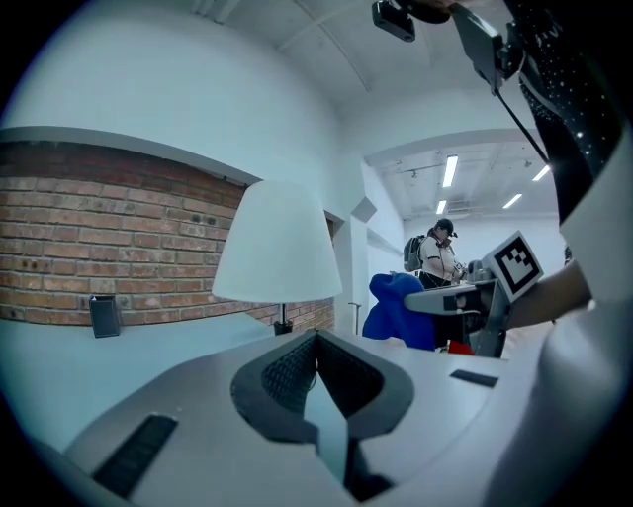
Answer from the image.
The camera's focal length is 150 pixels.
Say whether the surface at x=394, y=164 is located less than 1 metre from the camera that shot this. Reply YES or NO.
NO
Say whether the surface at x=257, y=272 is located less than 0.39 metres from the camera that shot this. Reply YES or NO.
YES
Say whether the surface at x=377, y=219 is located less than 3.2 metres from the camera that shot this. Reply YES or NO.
YES
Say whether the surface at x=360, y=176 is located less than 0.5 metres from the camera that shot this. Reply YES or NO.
NO
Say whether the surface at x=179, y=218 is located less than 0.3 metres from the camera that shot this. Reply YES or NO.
NO
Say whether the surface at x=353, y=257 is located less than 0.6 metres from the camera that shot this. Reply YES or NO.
NO
